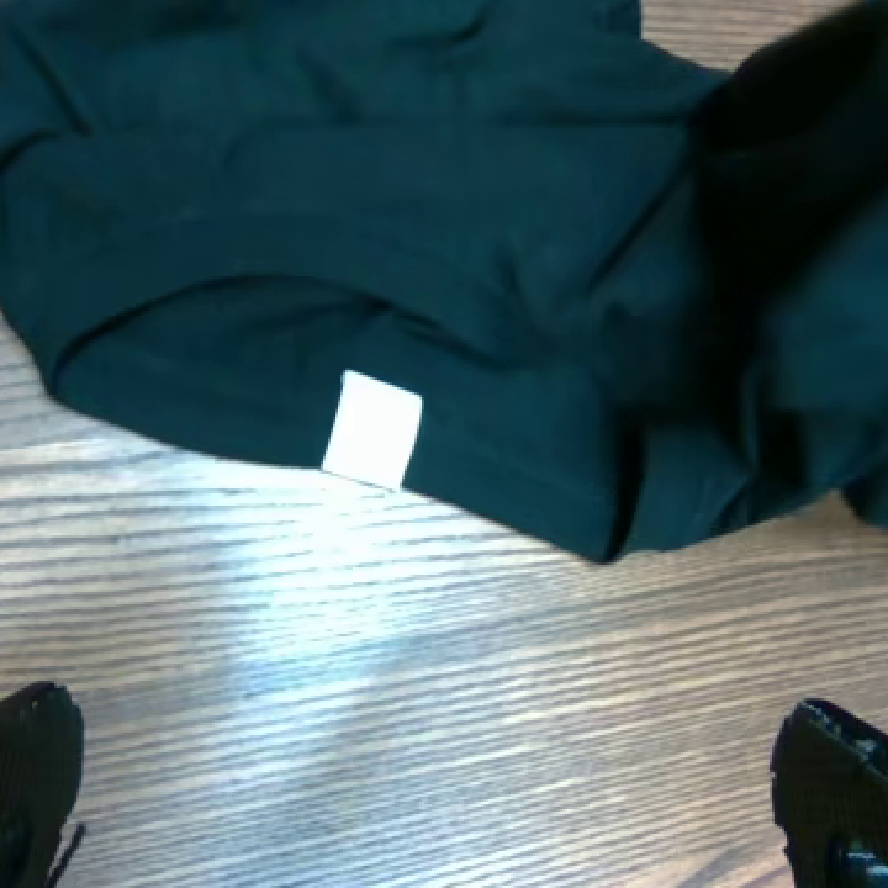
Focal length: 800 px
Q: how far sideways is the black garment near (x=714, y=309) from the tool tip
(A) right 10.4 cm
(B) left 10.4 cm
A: A
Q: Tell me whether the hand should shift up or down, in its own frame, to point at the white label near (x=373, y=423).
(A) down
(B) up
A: A
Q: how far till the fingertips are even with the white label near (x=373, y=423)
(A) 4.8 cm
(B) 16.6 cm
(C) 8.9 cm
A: B
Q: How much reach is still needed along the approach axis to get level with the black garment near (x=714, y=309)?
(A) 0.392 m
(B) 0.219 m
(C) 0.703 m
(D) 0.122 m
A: B
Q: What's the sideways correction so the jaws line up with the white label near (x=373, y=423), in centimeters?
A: left 1.9 cm
